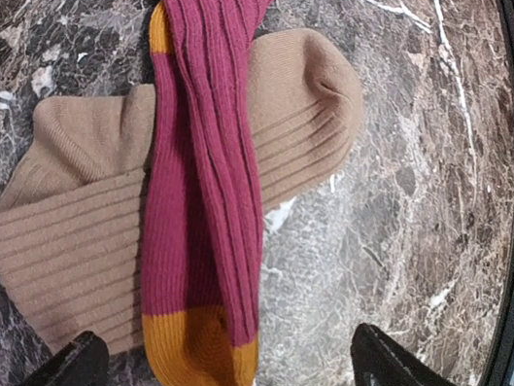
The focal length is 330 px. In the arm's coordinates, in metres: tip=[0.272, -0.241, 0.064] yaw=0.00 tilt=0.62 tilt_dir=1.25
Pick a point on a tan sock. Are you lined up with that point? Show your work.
Tan sock: pixel (59, 237)
Going straight down, the gripper lands at: (211, 320)
Error right in the image ≈ -0.061 m
Error up in the image ≈ 0.034 m
Image right, in the arm's axes = (cos(yaw), sin(yaw)) = (cos(0.00), sin(0.00)) = (1.000, 0.000)
Image up, in the arm's axes = (-sin(yaw), cos(yaw)) = (0.000, 1.000)
Move = error right × image right + error up × image up = -0.061 × (1.000, 0.000) + 0.034 × (0.000, 1.000) = (-0.061, 0.034) m
Target = tip + move = (0.272, -0.241) + (-0.061, 0.034) = (0.211, -0.207) m
Length of the move = √((-0.061)² + 0.034²) = 0.070 m
Lined up (within 0.02 m)? 0.070 ≥ 0.02, so no
